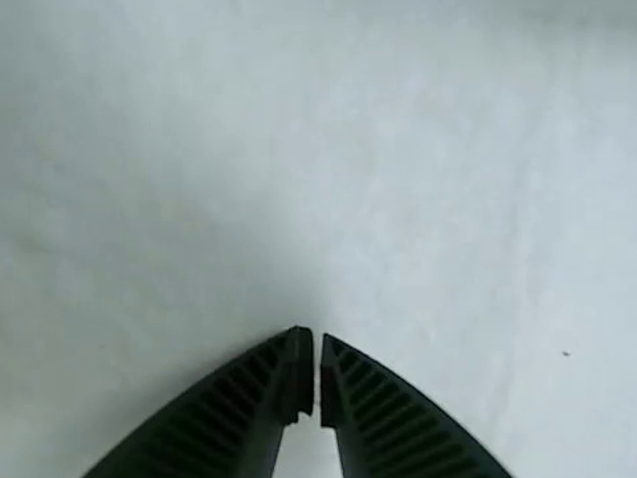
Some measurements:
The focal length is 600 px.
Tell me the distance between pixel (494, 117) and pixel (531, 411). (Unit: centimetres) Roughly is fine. 6 centimetres
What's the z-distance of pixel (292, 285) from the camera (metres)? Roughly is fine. 0.12 metres
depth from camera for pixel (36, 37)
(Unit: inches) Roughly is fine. 5 inches
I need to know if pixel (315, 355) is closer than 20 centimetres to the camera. yes
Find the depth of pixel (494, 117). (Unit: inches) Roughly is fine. 5 inches
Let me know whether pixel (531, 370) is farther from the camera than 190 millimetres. no
